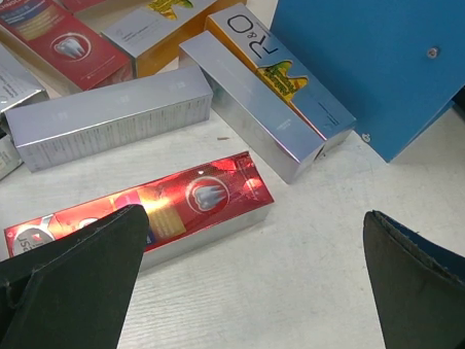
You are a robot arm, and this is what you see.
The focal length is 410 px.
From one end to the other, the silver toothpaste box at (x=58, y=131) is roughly 16.4cm.
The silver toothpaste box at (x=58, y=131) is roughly 5.2cm across.
